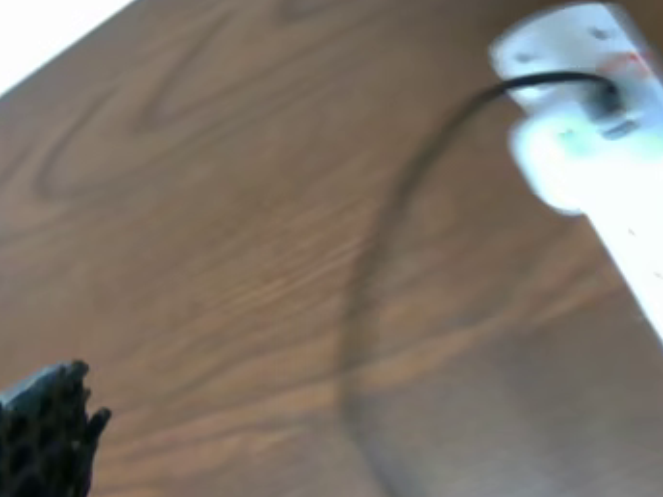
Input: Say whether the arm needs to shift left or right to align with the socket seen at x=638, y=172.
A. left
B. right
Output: B. right
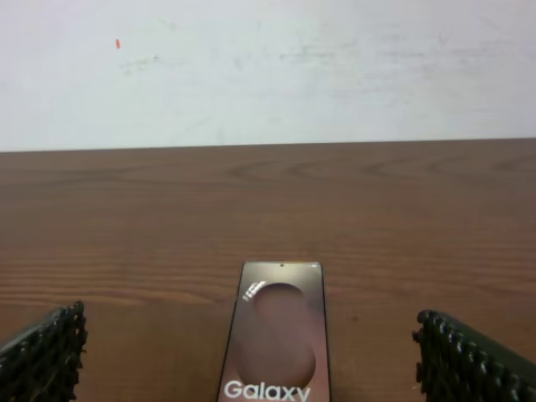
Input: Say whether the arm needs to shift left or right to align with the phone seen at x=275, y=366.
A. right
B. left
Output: A. right
